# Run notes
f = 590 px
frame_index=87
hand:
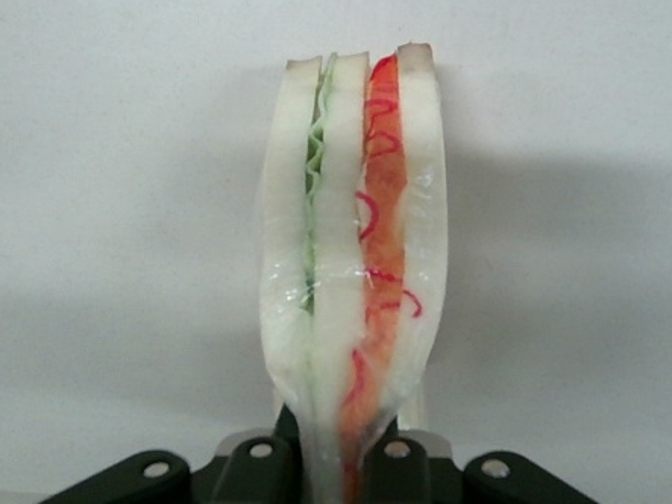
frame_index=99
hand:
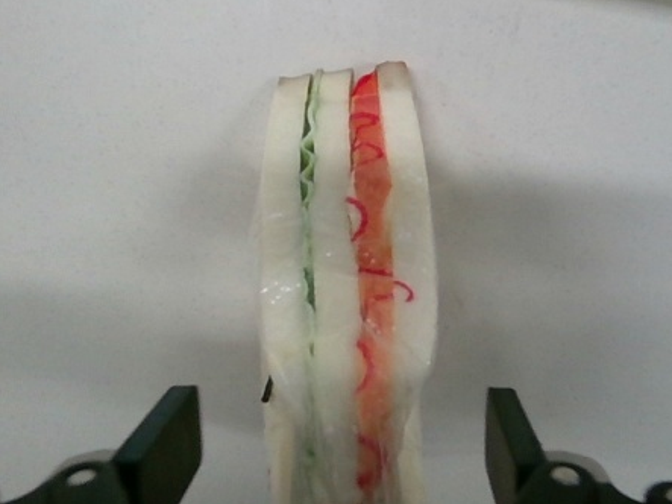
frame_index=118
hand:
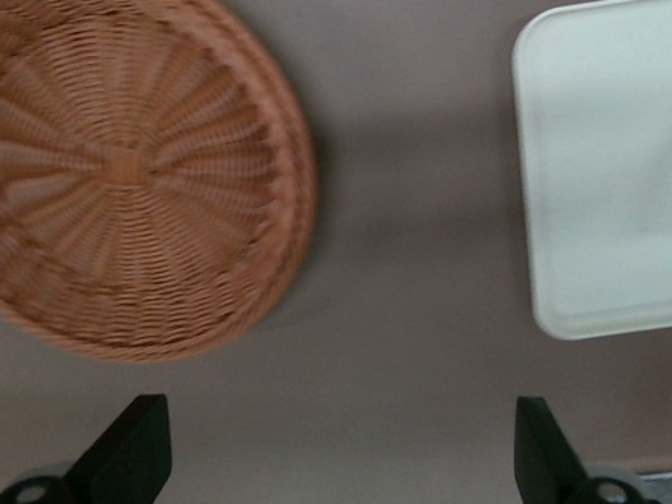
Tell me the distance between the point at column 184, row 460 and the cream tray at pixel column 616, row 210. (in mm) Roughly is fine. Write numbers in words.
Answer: four hundred fifty millimetres
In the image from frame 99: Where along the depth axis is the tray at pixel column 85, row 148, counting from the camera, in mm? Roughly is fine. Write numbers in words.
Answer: two hundred twenty millimetres
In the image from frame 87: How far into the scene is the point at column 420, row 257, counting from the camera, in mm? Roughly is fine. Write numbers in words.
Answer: one hundred forty-one millimetres
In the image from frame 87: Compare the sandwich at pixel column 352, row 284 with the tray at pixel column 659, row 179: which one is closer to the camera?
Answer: the sandwich
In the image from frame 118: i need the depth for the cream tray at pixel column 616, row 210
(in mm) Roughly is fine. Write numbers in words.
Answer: four hundred forty-six millimetres
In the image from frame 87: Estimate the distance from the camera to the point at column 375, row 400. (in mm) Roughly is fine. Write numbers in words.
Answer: one hundred thirty-one millimetres
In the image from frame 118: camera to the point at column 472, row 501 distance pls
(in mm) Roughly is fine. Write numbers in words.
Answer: five hundred seventy millimetres
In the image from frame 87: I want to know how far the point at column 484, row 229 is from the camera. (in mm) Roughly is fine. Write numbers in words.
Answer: two hundred twenty-four millimetres
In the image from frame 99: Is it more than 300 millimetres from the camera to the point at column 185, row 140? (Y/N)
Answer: N
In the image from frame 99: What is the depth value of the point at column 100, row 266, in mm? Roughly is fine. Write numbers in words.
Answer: two hundred thirty-four millimetres
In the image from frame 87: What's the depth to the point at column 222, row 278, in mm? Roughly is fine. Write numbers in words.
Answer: two hundred thirty-nine millimetres
